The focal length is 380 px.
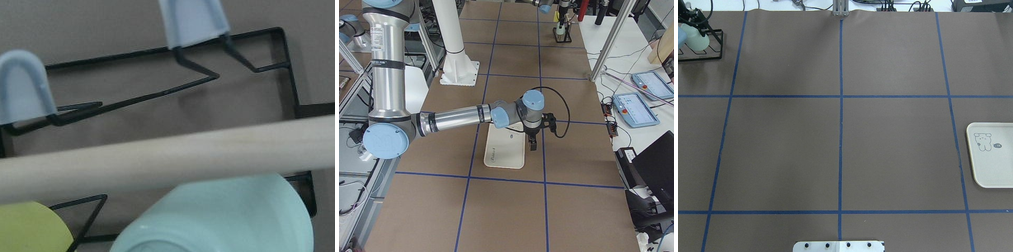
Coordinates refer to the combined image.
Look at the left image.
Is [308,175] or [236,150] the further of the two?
[308,175]

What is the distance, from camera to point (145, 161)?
0.109 m

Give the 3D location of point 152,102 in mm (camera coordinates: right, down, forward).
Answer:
(-11, -18, 288)

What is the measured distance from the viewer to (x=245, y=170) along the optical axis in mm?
105

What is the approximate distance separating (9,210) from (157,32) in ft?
0.506

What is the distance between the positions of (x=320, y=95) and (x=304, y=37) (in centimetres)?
4.3

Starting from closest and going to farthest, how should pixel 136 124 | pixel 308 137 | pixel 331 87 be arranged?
pixel 308 137, pixel 331 87, pixel 136 124

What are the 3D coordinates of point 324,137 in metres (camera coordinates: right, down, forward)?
(0.042, 0.003, 0.100)

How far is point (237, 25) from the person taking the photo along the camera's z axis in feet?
0.897

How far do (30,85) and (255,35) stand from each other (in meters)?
0.177

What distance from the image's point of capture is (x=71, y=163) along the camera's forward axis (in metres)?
0.114

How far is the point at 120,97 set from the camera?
11.55 inches

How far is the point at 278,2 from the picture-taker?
0.267 metres

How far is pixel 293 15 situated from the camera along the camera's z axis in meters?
0.265

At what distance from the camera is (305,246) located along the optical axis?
6.78 inches

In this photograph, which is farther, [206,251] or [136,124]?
[136,124]

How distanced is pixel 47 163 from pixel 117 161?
0.072 ft
